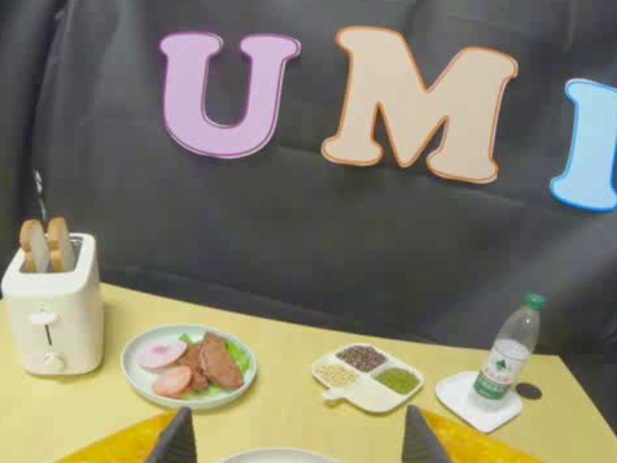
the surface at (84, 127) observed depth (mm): 866
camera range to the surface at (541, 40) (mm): 690
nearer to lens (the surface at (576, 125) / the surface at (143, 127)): surface at (576, 125)
